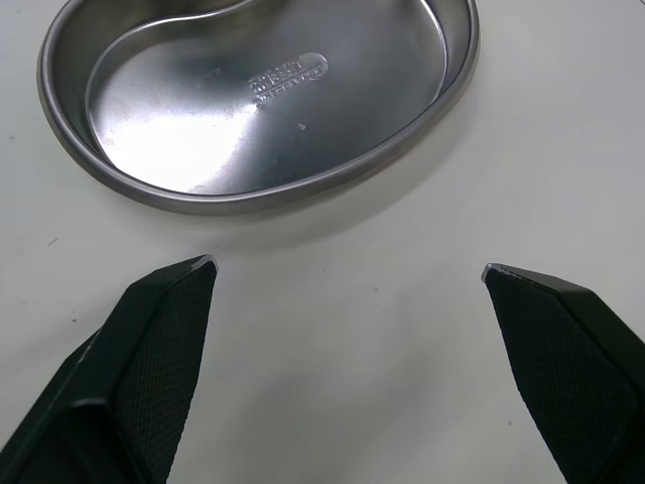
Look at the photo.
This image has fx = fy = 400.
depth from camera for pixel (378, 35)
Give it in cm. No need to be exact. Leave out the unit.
18
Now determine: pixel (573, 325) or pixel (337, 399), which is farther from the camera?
pixel (337, 399)
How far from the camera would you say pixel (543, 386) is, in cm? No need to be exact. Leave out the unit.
8
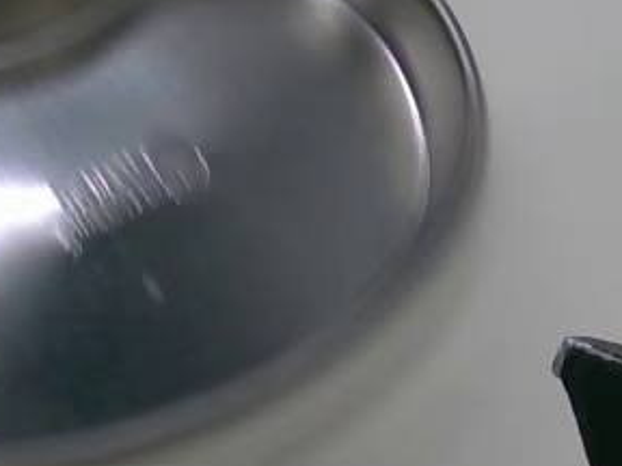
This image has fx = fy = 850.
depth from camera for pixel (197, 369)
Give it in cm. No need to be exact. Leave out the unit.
18
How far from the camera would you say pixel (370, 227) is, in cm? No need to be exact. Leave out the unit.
20
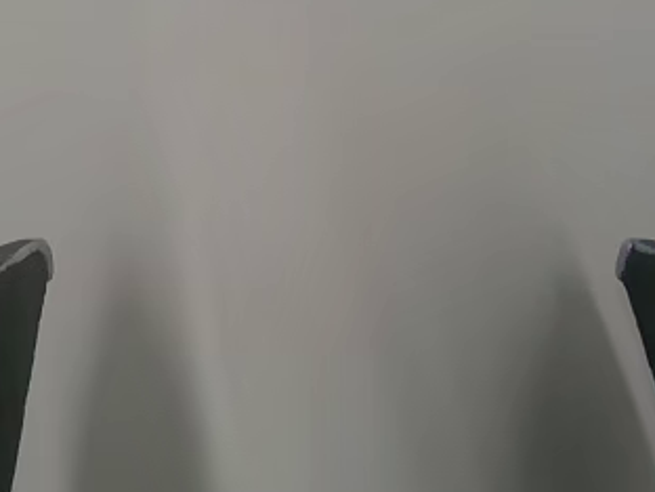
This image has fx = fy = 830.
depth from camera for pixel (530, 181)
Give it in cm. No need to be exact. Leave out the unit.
12
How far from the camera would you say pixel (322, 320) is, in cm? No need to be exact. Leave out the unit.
11
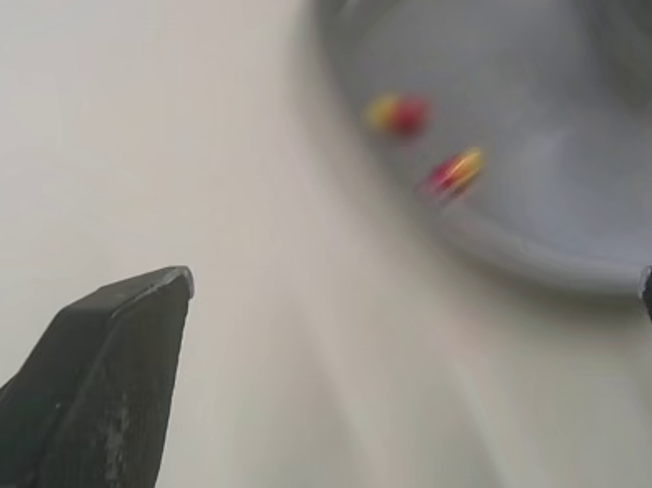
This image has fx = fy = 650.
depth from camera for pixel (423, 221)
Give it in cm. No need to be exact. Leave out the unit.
18
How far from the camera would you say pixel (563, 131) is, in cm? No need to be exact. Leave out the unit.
19
